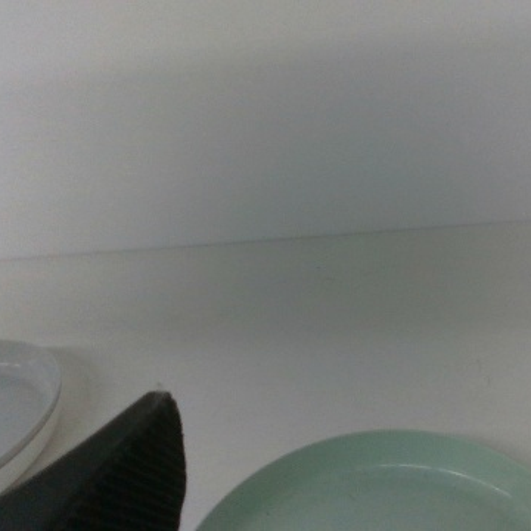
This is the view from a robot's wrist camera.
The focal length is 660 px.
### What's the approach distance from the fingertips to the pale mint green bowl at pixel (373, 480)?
8in or so.

